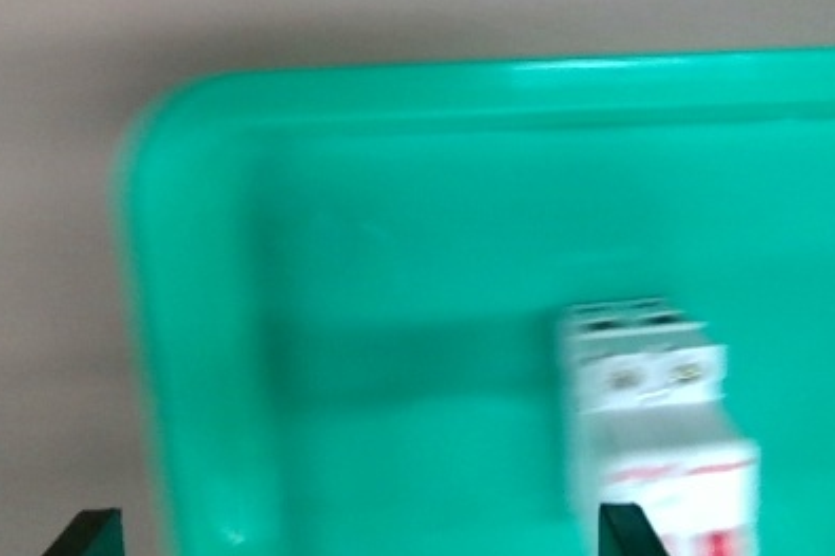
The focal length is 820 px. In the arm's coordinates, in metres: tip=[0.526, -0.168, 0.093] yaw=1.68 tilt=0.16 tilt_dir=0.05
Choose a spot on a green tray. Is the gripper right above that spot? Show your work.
Green tray: pixel (366, 349)
Spot straight below the gripper: (380, 326)
Error right in the picture ≈ -0.004 m
Error up in the picture ≈ -0.009 m
Picture right, in the arm's axes = (cos(yaw), sin(yaw)) = (cos(1.68), sin(1.68)) = (-0.109, 0.994)
Picture up, in the arm's axes = (-sin(yaw), cos(yaw)) = (-0.994, -0.109)
Move = error right * picture right + error up * picture up = -0.004 * (-0.109, 0.994) + (-0.009) * (-0.994, -0.109) = (0.009, -0.003) m
Target = tip + move = (0.526, -0.168) + (0.009, -0.003) = (0.535, -0.171) m
Distance to move = sqrt(0.009^2 + (-0.003)^2) = 0.009 m
Lined up (within 0.02 m)? 0.009 < 0.02, so yes
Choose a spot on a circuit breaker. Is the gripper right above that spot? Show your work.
Circuit breaker: pixel (656, 453)
Spot straight below the gripper: (380, 326)
Error right in the picture ≈ 0.071 m
Error up in the picture ≈ -0.010 m
Picture right, in the arm's axes = (cos(yaw), sin(yaw)) = (cos(1.68), sin(1.68)) = (-0.109, 0.994)
Picture up, in the arm's axes = (-sin(yaw), cos(yaw)) = (-0.994, -0.109)
Move = error right * picture right + error up * picture up = 0.071 * (-0.109, 0.994) + (-0.010) * (-0.994, -0.109) = (0.002, 0.072) m
Target = tip + move = (0.526, -0.168) + (0.002, 0.072) = (0.528, -0.096) m
Distance to move = sqrt(0.002^2 + 0.072^2) = 0.072 m
Lined up (within 0.02 m)? 0.072 >= 0.02, so no
